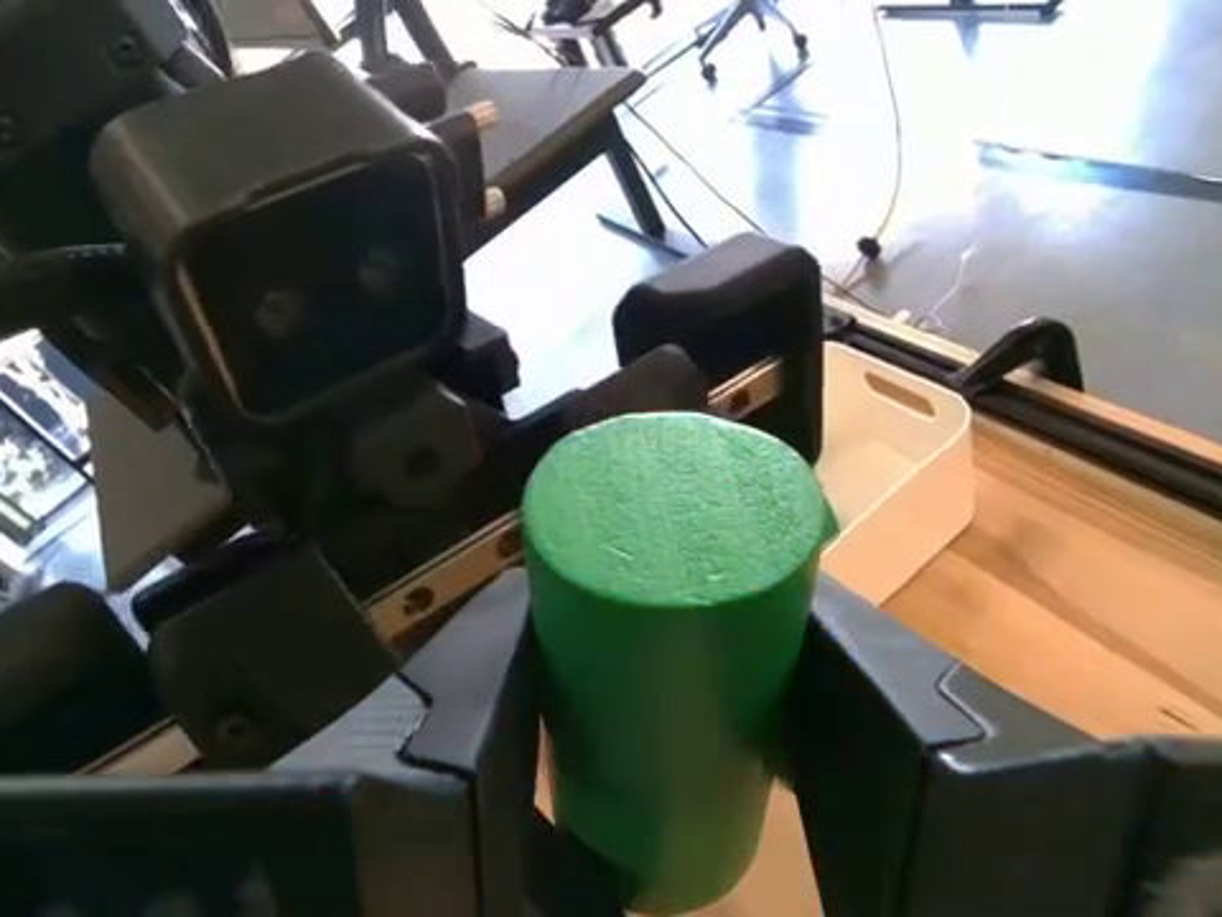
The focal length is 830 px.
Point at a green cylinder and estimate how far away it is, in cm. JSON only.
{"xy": [675, 513], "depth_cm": 7.8}
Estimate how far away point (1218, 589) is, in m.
0.409
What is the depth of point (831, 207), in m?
2.420
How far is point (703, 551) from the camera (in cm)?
7.4
